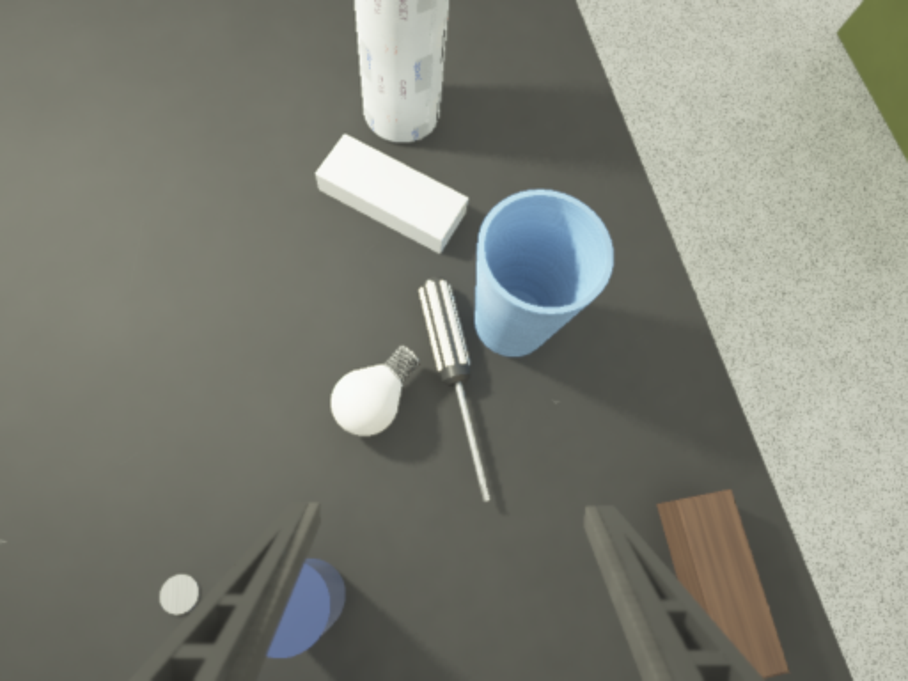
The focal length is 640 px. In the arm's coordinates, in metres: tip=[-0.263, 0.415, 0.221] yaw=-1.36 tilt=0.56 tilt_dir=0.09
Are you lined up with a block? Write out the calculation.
Block: pixel (722, 575)
Going straight down, the gripper lands at: (416, 542)
Offset right in the image ≈ 0.165 m
Offset up in the image ≈ -0.015 m
Image right, in the arm's axes = (cos(yaw), sin(yaw)) = (cos(-1.36), sin(-1.36)) = (0.209, -0.978)
Image up, in the arm's axes = (-sin(yaw), cos(yaw)) = (0.978, 0.209)
Move = offset right * image right + offset up * image up = 0.165 * (0.209, -0.978) + (-0.015) * (0.978, 0.209) = (0.020, -0.165) m
Goal = tip + move = (-0.263, 0.415) + (0.020, -0.165) = (-0.243, 0.250) m
Distance to move = sqrt(0.020^2 + (-0.165)^2) = 0.166 m
Lined up (within 0.02 m)? 0.166 >= 0.02, so no
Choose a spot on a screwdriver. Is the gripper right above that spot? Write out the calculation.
Screwdriver: pixel (451, 353)
Going straight down, the gripper lands at: (416, 542)
Offset right in the image ≈ 0.017 m
Offset up in the image ≈ 0.108 m
Image right, in the arm's axes = (cos(yaw), sin(yaw)) = (cos(-1.36), sin(-1.36)) = (0.209, -0.978)
Image up, in the arm's axes = (-sin(yaw), cos(yaw)) = (0.978, 0.209)
Move = offset right * image right + offset up * image up = 0.017 * (0.209, -0.978) + 0.108 * (0.978, 0.209) = (0.109, 0.006) m
Goal = tip + move = (-0.263, 0.415) + (0.109, 0.006) = (-0.154, 0.421) m
Distance to move = sqrt(0.109^2 + 0.006^2) = 0.109 m
Lined up (within 0.02 m)? 0.109 >= 0.02, so no
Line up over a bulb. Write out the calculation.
Bulb: pixel (373, 394)
Going straight down, the gripper lands at: (416, 542)
Offset right in the image ≈ -0.028 m
Offset up in the image ≈ 0.076 m
Image right, in the arm's axes = (cos(yaw), sin(yaw)) = (cos(-1.36), sin(-1.36)) = (0.209, -0.978)
Image up, in the arm's axes = (-sin(yaw), cos(yaw)) = (0.978, 0.209)
Move = offset right * image right + offset up * image up = -0.028 * (0.209, -0.978) + 0.076 * (0.978, 0.209) = (0.068, 0.043) m
Goal = tip + move = (-0.263, 0.415) + (0.068, 0.043) = (-0.195, 0.458) m
Distance to move = sqrt(0.068^2 + 0.043^2) = 0.080 m
Already lined up (within 0.02 m)? 0.080 >= 0.02, so no
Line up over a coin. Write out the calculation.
Coin: pixel (180, 594)
Going straight down, the gripper lands at: (416, 542)
Offset right in the image ≈ -0.127 m
Offset up in the image ≈ -0.029 m
Image right, in the arm's axes = (cos(yaw), sin(yaw)) = (cos(-1.36), sin(-1.36)) = (0.209, -0.978)
Image up, in the arm's axes = (-sin(yaw), cos(yaw)) = (0.978, 0.209)
Move = offset right * image right + offset up * image up = -0.127 * (0.209, -0.978) + (-0.029) * (0.978, 0.209) = (-0.055, 0.118) m
Goal = tip + move = (-0.263, 0.415) + (-0.055, 0.118) = (-0.318, 0.533) m
Distance to move = sqrt((-0.055)^2 + 0.118^2) = 0.130 m
Already lined up (within 0.02 m)? 0.130 >= 0.02, so no
